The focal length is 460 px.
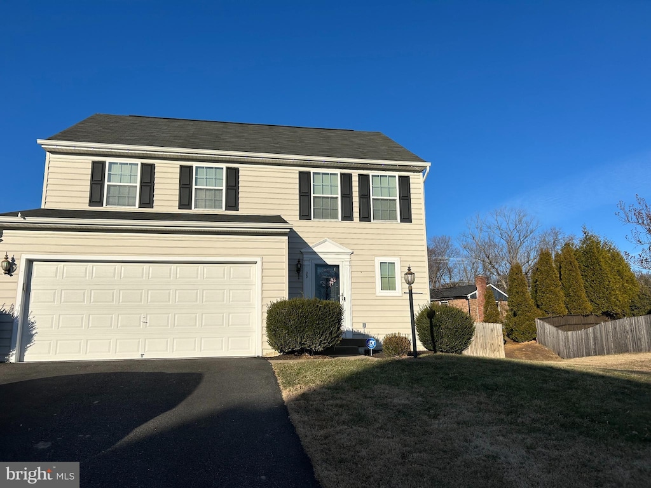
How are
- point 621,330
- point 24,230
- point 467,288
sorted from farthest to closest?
1. point 467,288
2. point 621,330
3. point 24,230

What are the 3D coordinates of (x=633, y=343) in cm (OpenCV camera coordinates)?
(1169, 378, 1731)

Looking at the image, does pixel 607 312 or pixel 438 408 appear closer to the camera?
pixel 438 408

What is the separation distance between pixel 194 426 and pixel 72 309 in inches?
259

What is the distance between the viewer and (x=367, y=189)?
48.3 ft

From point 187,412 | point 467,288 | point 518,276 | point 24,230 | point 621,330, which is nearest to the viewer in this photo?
point 187,412

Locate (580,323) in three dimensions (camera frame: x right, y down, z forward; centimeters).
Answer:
(1138, 356, 2033)

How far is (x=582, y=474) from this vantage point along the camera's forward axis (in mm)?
4172

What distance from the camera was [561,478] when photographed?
4086mm

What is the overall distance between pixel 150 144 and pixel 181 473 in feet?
37.5

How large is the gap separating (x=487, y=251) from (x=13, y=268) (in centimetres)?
3911

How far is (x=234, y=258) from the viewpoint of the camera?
1133cm

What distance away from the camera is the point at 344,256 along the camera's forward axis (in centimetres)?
1405

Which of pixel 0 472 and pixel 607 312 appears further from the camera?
pixel 607 312

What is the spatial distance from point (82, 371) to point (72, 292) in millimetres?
2680

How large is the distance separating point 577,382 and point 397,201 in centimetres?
827

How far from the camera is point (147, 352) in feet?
35.0

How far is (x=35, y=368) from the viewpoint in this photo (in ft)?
29.6

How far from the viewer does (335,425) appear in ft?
17.9

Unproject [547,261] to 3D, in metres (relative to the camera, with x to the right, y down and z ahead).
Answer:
(10.06, 0.79, 20.66)

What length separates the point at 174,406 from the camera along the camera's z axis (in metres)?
6.28

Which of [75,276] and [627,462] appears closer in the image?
[627,462]

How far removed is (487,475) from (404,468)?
2.45 ft
